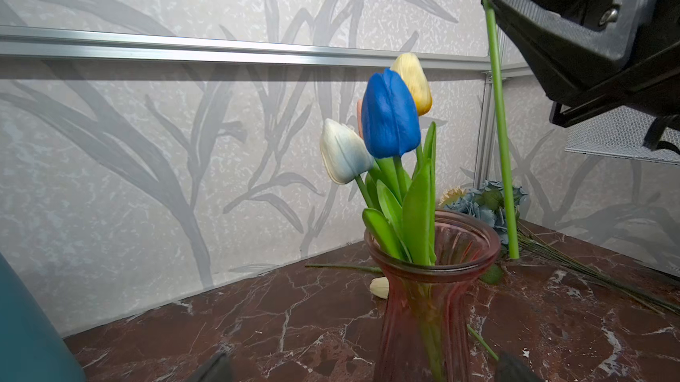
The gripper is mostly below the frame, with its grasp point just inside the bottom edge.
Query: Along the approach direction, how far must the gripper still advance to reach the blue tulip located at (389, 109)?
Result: 7.6 centimeters
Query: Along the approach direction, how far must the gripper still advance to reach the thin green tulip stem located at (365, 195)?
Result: 12.5 centimeters
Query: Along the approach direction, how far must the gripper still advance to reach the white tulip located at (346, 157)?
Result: 11.9 centimeters
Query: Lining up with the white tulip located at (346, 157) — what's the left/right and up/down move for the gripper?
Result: left by 1.1 centimeters; up by 3.8 centimeters
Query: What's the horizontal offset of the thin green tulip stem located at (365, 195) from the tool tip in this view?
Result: right by 0.2 centimeters
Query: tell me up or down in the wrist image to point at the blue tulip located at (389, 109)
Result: up
